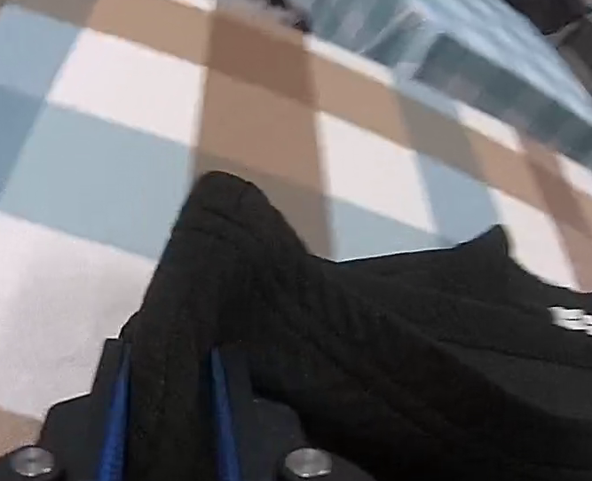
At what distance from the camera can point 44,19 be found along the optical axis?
10.39 inches

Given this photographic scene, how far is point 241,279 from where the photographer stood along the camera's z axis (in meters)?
0.161

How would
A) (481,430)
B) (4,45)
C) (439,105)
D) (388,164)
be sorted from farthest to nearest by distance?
(439,105) > (388,164) > (4,45) > (481,430)

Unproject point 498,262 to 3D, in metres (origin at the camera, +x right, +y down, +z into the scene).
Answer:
(0.113, 0.012, 0.290)

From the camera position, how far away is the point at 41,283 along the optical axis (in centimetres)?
17.3

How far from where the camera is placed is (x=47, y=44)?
0.251 meters

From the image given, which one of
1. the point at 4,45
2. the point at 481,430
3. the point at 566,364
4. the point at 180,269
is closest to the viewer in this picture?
the point at 180,269

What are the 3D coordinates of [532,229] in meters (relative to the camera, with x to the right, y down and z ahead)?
(0.181, -0.007, 0.389)

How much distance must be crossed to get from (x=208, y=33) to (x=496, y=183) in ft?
0.778

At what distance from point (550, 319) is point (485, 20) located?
3.658 ft

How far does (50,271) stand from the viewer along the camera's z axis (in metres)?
0.178

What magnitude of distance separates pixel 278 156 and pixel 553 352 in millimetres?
187

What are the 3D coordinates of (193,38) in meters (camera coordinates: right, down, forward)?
(-0.059, -0.124, 0.316)

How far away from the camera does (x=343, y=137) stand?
325 millimetres

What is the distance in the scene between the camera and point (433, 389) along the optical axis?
175 mm

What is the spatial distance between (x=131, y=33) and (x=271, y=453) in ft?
0.895

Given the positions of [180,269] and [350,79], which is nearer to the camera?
[180,269]

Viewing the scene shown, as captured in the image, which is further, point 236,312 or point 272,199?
point 272,199

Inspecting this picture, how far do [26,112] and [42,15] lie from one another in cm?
8.8

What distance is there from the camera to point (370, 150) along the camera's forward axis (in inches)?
13.09

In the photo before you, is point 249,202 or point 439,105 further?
point 439,105

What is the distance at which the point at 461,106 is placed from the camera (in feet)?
1.503

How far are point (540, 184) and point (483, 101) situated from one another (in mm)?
689
